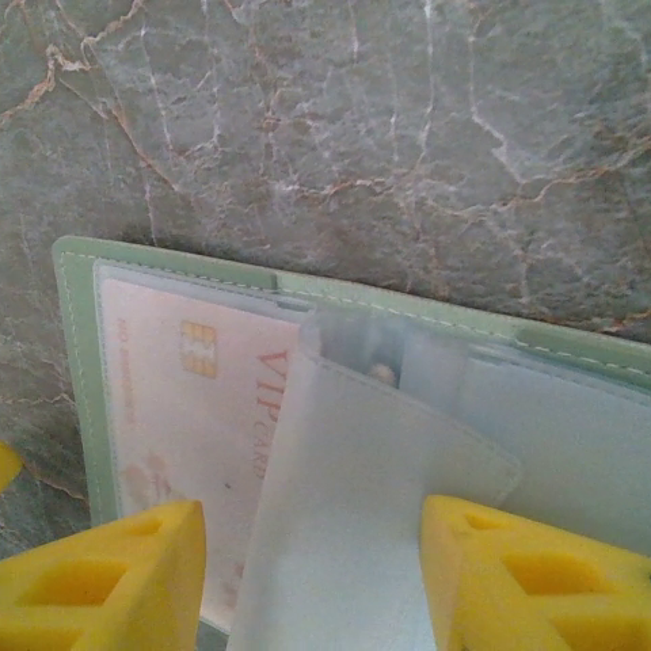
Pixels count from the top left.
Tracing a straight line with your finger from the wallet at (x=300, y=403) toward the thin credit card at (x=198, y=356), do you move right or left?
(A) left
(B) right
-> (A)
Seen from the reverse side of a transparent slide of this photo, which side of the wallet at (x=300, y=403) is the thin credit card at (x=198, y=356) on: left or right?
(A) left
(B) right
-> (B)
